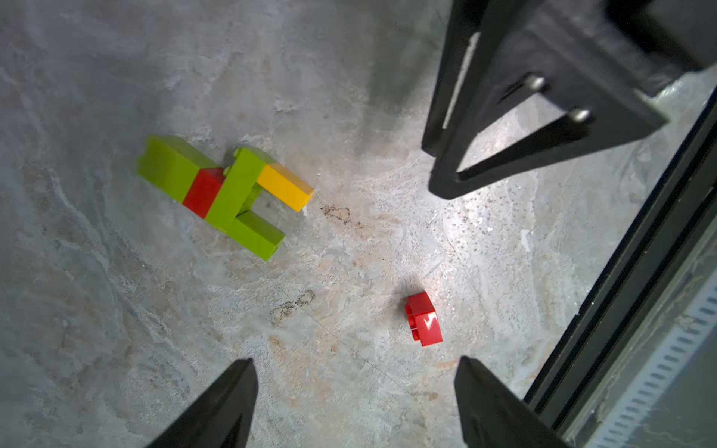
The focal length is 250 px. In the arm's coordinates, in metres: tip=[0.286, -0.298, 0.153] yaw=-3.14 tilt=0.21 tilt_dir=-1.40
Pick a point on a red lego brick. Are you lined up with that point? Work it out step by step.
Red lego brick: at (210, 178)
Where the gripper would land: (359, 242)
Error right in the picture: about -0.114 m
Error up in the picture: about 0.058 m
Picture right, in the arm's axes = (cos(yaw), sin(yaw)) = (cos(-3.14), sin(-3.14)) = (-1.000, -0.002)
Picture up, in the arm's axes = (-sin(yaw), cos(yaw)) = (0.002, -1.000)
Move = error right * picture right + error up * picture up = -0.114 * (-1.000, -0.002) + 0.058 * (0.002, -1.000) = (0.114, -0.058) m
Goal = tip + move = (0.286, -0.298) + (0.114, -0.058) = (0.400, -0.356) m
Distance to move = sqrt(0.114^2 + (-0.058)^2) = 0.128 m
Lined up (within 0.02 m)? 0.128 >= 0.02, so no
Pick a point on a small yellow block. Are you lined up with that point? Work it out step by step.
Small yellow block: at (277, 179)
Where the gripper would land: (359, 242)
Error right in the picture: about -0.064 m
Error up in the picture: about 0.056 m
Picture right, in the arm's axes = (cos(yaw), sin(yaw)) = (cos(-3.14), sin(-3.14)) = (-1.000, -0.002)
Picture up, in the arm's axes = (-sin(yaw), cos(yaw)) = (0.002, -1.000)
Move = error right * picture right + error up * picture up = -0.064 * (-1.000, -0.002) + 0.056 * (0.002, -1.000) = (0.064, -0.056) m
Goal = tip + move = (0.286, -0.298) + (0.064, -0.056) = (0.350, -0.354) m
Distance to move = sqrt(0.064^2 + (-0.056)^2) = 0.085 m
Lined up (within 0.02 m)? 0.085 >= 0.02, so no
